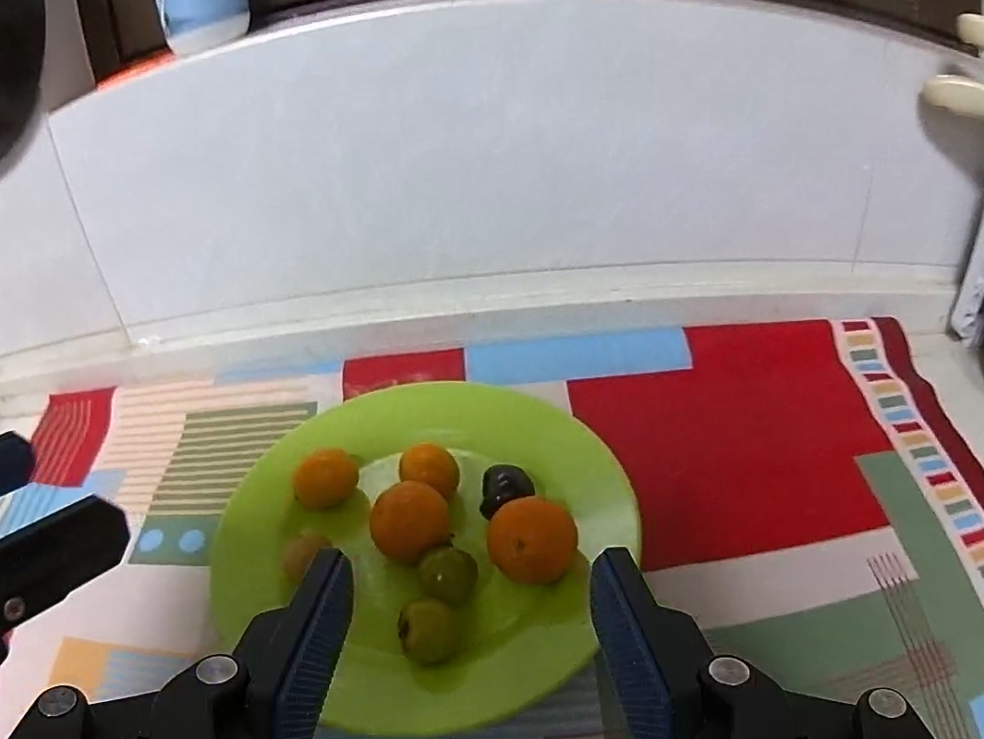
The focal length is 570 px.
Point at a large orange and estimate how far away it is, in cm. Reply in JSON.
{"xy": [532, 533], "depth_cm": 24.1}
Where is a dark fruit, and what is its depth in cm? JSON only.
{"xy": [444, 574], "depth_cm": 24.3}
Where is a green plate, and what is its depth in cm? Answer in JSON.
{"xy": [532, 637], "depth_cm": 23.0}
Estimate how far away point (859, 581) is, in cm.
23.4
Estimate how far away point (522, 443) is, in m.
0.32
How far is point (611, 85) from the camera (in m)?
0.29
